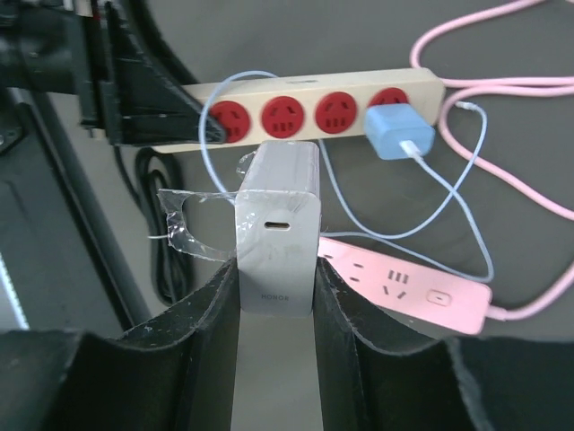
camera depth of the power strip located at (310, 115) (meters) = 0.29
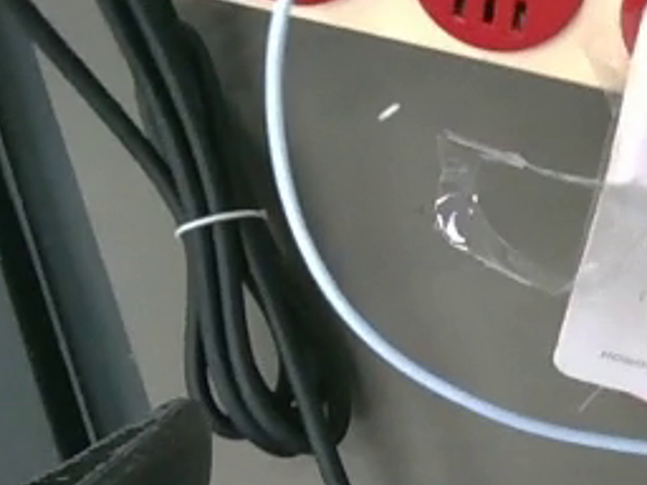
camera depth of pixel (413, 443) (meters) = 0.31
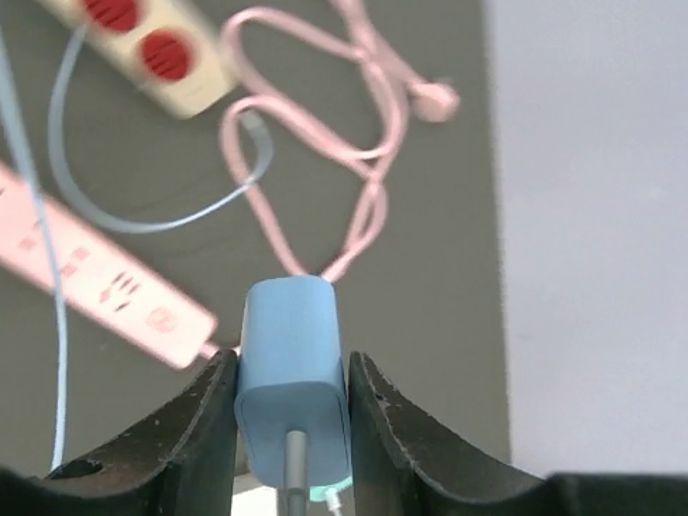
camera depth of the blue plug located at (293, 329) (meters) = 0.13
